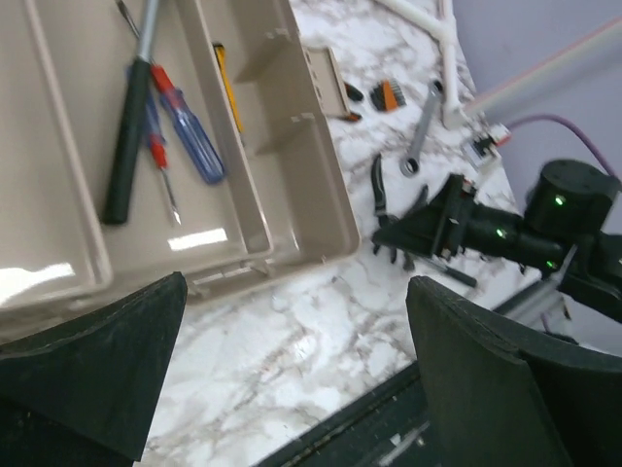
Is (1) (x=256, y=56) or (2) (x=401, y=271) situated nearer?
(1) (x=256, y=56)

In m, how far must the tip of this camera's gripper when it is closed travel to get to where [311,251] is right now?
0.332

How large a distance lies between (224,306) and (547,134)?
699 mm

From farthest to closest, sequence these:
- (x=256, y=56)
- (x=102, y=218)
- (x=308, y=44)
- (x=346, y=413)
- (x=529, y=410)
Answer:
(x=308, y=44), (x=346, y=413), (x=256, y=56), (x=102, y=218), (x=529, y=410)

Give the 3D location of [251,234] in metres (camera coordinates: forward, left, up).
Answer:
(0.323, 0.053, 0.003)

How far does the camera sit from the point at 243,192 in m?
0.315

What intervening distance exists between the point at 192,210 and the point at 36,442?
257mm

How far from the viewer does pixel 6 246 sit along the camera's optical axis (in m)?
0.194

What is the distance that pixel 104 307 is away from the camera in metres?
0.108

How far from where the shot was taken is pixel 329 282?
0.521 m

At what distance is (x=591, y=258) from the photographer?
382mm

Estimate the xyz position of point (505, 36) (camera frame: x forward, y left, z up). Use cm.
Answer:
(75.6, -38.6, 40.5)

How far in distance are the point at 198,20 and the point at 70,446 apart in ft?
1.061

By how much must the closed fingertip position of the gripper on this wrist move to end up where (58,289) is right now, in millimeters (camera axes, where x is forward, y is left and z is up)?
(53, 130, -9)

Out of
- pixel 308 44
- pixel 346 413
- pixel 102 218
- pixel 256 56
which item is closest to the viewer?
pixel 102 218

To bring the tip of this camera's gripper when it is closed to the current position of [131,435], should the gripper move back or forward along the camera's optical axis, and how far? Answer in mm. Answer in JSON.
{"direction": "back", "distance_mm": 44}

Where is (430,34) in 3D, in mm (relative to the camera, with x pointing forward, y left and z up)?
(753, -233, 406)

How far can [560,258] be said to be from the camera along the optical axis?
39.8 centimetres

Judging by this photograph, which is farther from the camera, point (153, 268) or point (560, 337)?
point (560, 337)

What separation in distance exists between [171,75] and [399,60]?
0.497m

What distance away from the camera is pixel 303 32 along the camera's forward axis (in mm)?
586

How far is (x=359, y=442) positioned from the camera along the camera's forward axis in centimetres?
49.6

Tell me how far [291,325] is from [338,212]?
0.515 feet

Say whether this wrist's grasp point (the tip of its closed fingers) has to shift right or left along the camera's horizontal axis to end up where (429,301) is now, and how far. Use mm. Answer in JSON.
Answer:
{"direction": "right", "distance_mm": 43}

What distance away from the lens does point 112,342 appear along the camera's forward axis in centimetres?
9.5

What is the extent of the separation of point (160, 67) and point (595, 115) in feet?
2.402

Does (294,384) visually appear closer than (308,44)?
Yes
